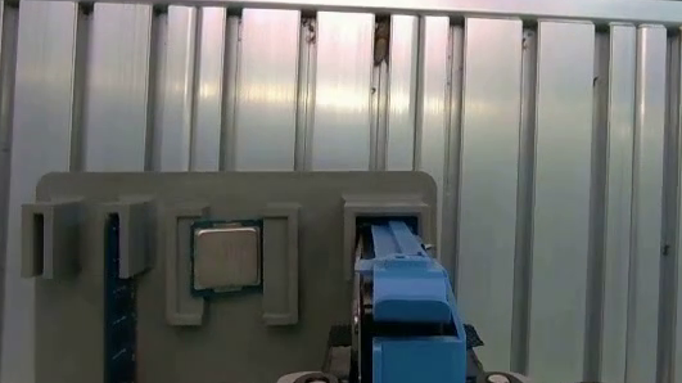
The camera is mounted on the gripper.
[request] How wide do my fingers need to spread to hold the small square silver chip in centimeters? Answer in JSON.
[reply] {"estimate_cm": 3.2}
[request] Tell me how far into the scene the small square silver chip sits, measured from the camera. In centimeters, please. Answer in JSON.
[reply] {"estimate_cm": 25.3}
